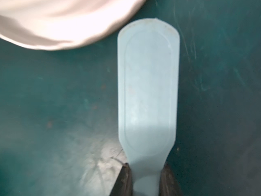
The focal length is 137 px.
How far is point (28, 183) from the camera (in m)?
0.143
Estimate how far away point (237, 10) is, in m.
0.128
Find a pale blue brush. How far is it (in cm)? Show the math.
Position in the image: (147, 80)
Endpoints: (117, 118), (176, 118)
Size in the image = 176 - 117 = 59 px
True size ≈ 3.4 cm
Distance = focal length · true size / size in the image = 137 · 3.4 / 59 = 7.9 cm
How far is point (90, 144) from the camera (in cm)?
13.7
